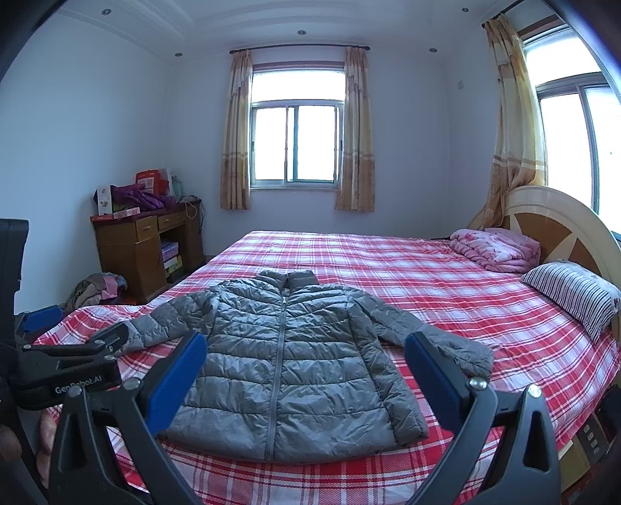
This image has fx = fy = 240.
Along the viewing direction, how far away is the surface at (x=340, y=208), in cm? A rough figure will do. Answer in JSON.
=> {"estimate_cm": 233}
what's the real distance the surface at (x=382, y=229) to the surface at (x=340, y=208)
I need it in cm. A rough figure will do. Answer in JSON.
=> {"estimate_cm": 51}
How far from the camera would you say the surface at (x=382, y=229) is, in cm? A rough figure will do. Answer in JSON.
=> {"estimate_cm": 240}
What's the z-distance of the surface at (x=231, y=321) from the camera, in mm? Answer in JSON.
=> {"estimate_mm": 517}
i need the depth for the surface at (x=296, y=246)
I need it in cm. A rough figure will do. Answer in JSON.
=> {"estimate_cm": 137}
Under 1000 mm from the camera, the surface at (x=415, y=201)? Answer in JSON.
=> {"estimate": false}
